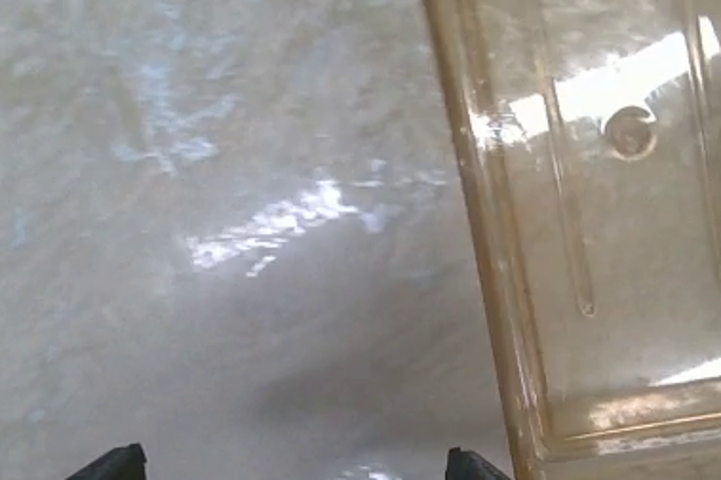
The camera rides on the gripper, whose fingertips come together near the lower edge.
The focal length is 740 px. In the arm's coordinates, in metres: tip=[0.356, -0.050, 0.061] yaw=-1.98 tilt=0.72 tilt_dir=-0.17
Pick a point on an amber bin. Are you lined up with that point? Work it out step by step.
Amber bin: at (685, 58)
Going straight down, the gripper lands at: (338, 407)
Offset right in the image ≈ 0.079 m
Offset up in the image ≈ 0.086 m
Image right, in the arm's axes = (cos(yaw), sin(yaw)) = (cos(-1.98), sin(-1.98)) = (-0.398, -0.917)
Image up, in the arm's axes = (-sin(yaw), cos(yaw)) = (0.917, -0.398)
Move = offset right × image right + offset up × image up = 0.079 × (-0.398, -0.917) + 0.086 × (0.917, -0.398) = (0.047, -0.107) m
Goal = tip + move = (0.356, -0.050) + (0.047, -0.107) = (0.403, -0.157) m
Length of the move = √(0.047² + (-0.107)²) = 0.117 m
Lined up (within 0.02 m)? 0.117 ≥ 0.02, so no
